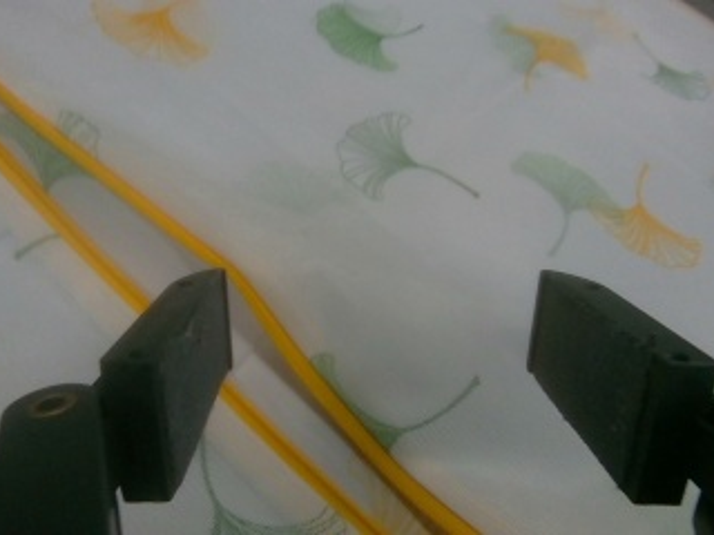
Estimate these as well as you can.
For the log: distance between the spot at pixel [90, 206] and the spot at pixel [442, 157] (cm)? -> 14.7 cm.
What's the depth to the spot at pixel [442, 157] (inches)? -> 8.7 in.
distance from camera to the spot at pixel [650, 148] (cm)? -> 26.9 cm.
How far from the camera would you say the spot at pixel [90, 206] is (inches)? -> 6.5 in.
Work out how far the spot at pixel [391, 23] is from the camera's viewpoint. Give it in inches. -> 10.6 in.
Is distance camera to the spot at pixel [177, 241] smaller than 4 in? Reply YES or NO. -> NO.
